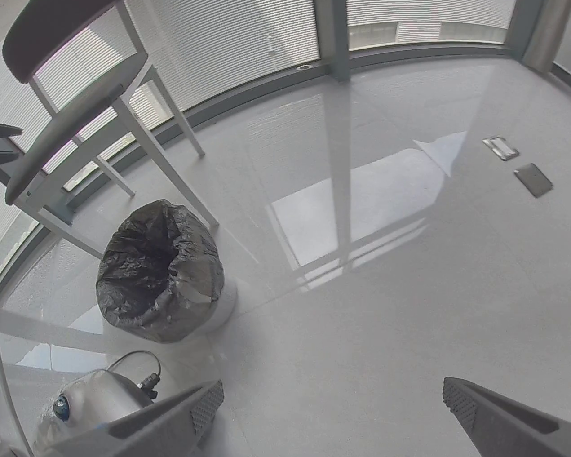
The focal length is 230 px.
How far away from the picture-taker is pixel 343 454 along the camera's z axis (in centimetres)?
32.0

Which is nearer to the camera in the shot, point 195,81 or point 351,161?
point 351,161

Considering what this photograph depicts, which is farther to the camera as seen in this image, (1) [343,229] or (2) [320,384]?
(1) [343,229]

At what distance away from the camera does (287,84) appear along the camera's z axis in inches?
40.03

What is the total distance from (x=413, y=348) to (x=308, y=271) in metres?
0.300

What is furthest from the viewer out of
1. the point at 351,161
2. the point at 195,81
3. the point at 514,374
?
the point at 195,81

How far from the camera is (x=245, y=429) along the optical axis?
0.395 meters

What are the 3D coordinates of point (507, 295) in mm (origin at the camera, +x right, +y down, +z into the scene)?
(523, 143, 380)

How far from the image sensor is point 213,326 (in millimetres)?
507

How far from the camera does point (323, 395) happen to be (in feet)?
1.299

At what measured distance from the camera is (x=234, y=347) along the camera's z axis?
49.9 cm

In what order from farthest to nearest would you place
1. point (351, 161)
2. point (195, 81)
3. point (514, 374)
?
point (195, 81), point (351, 161), point (514, 374)

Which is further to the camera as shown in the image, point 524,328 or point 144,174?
point 144,174

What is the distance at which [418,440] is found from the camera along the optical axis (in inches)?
11.48

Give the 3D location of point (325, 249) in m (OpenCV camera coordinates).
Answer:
(0.099, 0.050, 0.570)

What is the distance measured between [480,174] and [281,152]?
65.6 centimetres

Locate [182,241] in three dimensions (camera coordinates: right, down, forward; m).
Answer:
(-0.169, 0.018, 0.373)

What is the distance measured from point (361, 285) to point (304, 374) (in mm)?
236

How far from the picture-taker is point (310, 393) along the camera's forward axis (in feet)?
1.328

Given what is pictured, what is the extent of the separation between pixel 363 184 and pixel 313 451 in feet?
2.231

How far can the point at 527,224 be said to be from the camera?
17.72 inches

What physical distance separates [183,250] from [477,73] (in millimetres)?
1571

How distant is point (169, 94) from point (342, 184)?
0.628 m
